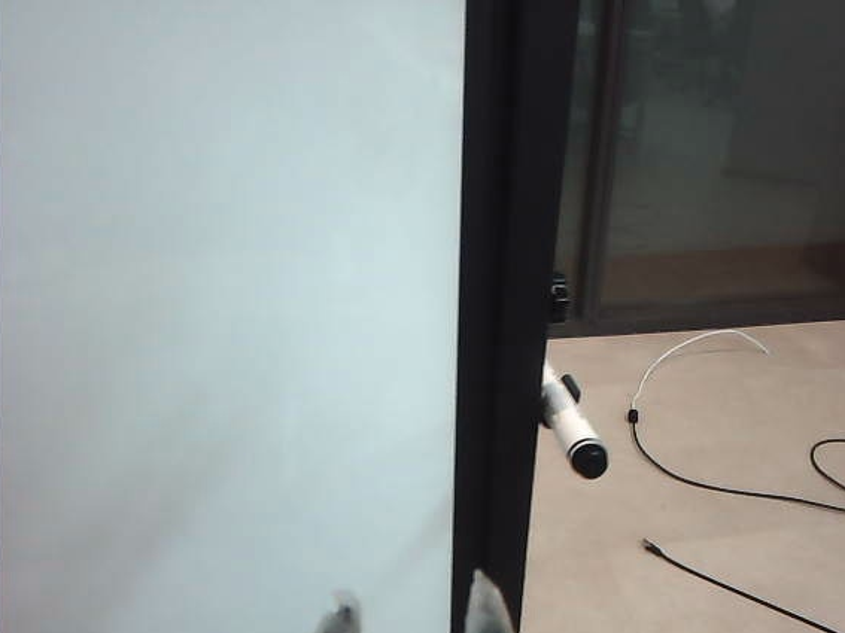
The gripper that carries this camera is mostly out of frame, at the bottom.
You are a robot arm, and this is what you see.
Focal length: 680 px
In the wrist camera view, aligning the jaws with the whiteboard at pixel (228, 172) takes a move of 84 mm to the left and 11 mm up.
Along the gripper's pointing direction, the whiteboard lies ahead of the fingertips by 177 mm.
